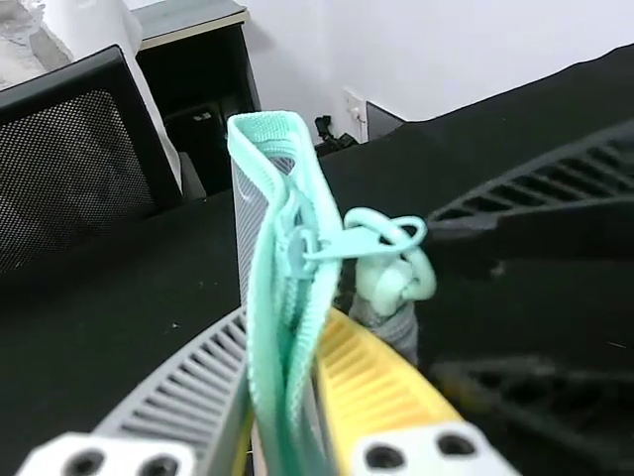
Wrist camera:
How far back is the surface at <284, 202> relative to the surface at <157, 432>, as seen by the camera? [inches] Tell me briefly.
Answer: Around 1.6 inches deeper.
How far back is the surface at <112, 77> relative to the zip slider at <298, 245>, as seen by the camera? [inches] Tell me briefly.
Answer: Around 17.1 inches deeper.
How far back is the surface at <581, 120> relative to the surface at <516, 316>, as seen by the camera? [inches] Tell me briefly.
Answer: Around 7.1 inches deeper.
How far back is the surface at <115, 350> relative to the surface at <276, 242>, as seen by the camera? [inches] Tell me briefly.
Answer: Around 9.8 inches deeper.
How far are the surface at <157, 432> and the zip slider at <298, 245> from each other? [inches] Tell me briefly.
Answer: They're about 2.0 inches apart.
